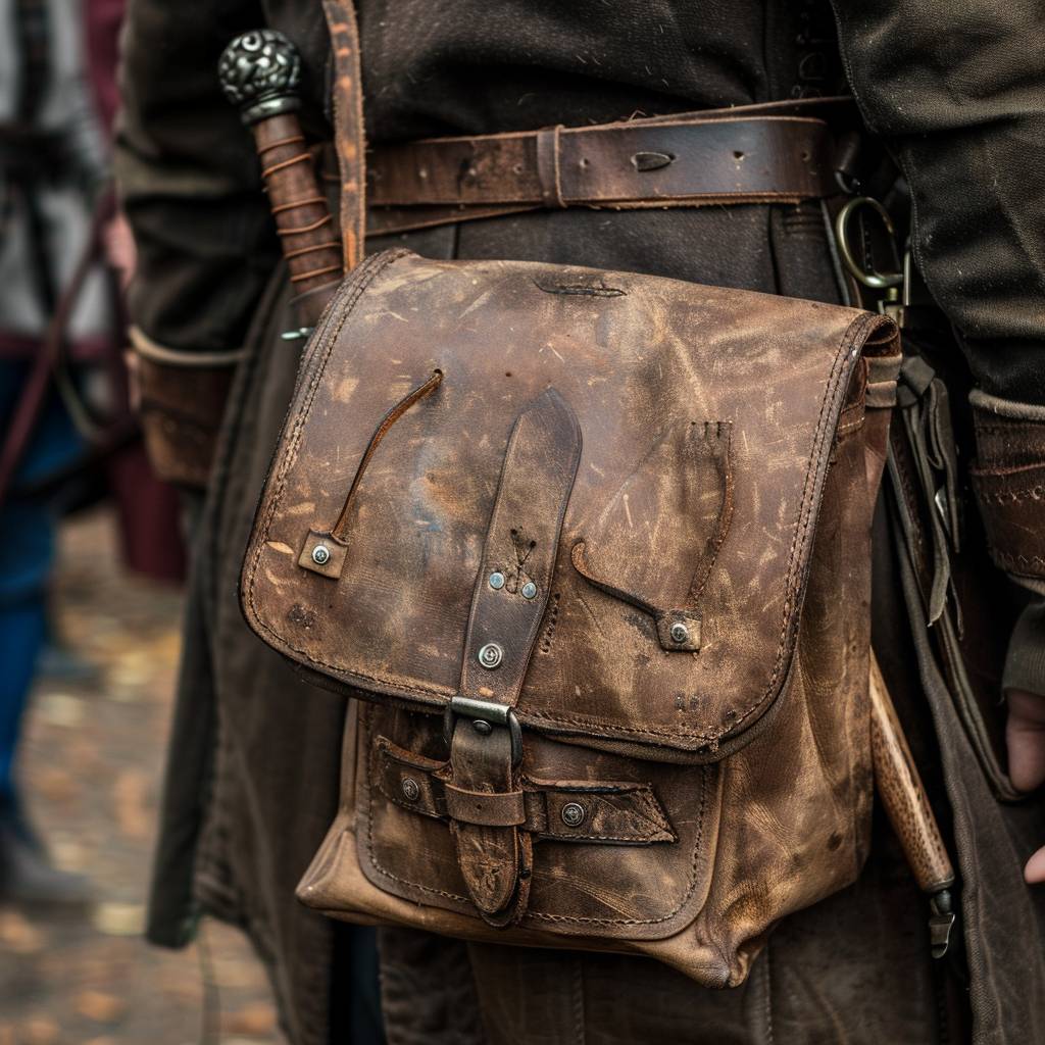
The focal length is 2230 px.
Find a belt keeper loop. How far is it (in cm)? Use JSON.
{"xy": [550, 166], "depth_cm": 113.5}
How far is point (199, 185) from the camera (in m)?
1.387
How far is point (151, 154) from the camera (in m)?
1.417
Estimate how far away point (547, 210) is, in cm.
115.3
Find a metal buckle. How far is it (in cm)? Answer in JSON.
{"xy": [484, 720], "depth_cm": 103.4}
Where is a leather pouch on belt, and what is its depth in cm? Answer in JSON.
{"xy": [581, 602], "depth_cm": 103.4}
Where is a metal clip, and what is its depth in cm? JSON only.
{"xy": [874, 277], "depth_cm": 113.4}
